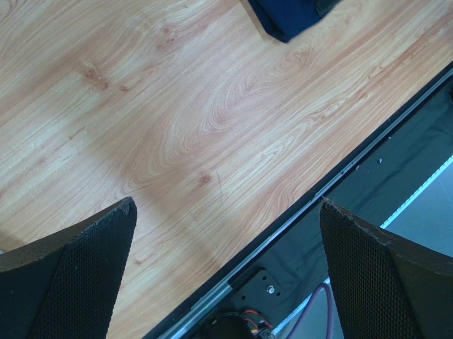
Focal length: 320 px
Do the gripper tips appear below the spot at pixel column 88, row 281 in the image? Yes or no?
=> no
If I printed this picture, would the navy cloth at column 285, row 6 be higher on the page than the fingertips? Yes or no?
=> yes
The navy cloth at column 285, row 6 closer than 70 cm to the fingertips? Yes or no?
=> yes
